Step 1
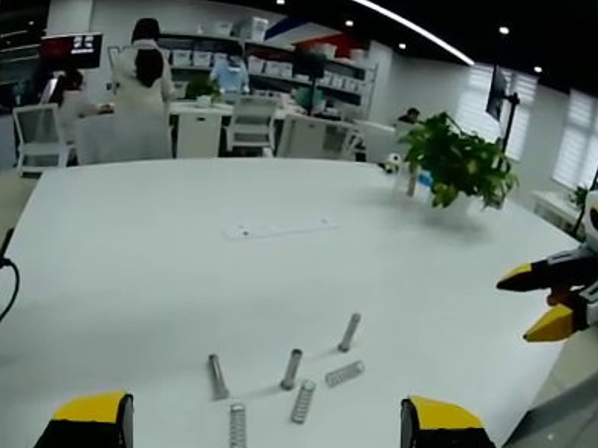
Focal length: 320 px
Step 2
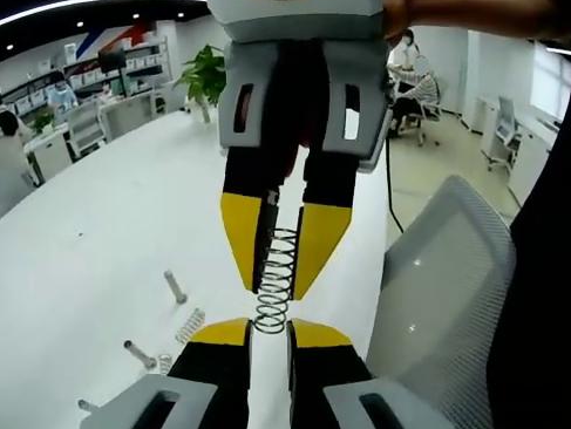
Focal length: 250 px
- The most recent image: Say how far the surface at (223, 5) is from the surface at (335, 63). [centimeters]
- About 5.9 centimeters, straight-line.
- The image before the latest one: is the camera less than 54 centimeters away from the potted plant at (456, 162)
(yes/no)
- no
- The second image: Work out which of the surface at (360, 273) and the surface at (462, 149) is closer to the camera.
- Should be the surface at (360, 273).
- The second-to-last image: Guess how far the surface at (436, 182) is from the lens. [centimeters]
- 89.0 centimeters.
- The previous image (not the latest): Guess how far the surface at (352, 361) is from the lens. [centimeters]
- I'd say 38.7 centimeters.
